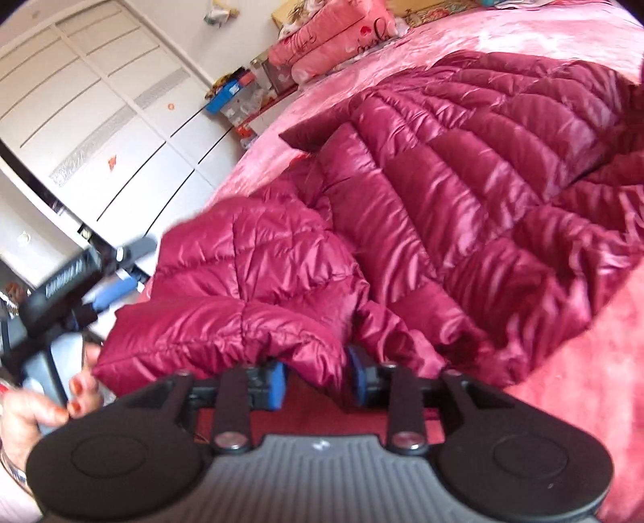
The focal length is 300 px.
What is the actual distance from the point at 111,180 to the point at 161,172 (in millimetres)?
341

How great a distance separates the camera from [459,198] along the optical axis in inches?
7.33

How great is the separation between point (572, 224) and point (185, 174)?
2.003 meters

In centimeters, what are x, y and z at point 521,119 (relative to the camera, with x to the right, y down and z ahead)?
(17.0, -14.0, 18.8)

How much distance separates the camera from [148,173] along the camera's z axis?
1.500 metres

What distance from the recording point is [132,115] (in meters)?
1.390

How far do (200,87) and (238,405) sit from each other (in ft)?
8.132

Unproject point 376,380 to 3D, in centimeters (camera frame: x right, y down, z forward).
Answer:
(1.7, 3.2, 9.3)

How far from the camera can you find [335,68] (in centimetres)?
111.9

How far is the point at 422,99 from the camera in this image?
312 millimetres

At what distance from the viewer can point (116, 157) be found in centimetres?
133.2

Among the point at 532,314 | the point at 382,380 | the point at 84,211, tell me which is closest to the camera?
the point at 382,380

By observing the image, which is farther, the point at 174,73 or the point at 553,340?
the point at 174,73

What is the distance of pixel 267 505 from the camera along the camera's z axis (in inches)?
1.57

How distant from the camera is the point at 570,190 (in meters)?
0.139

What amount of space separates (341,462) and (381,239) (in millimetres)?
176

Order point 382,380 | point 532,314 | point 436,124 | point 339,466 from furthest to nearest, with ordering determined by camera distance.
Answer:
point 436,124, point 532,314, point 382,380, point 339,466

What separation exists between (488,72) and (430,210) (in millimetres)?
264

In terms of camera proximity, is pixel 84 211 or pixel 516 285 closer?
pixel 516 285

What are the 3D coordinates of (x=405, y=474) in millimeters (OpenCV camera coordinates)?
(15, 37, 47)

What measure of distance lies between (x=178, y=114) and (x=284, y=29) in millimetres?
1055

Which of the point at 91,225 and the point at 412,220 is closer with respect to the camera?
the point at 412,220

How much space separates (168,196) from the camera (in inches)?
63.23
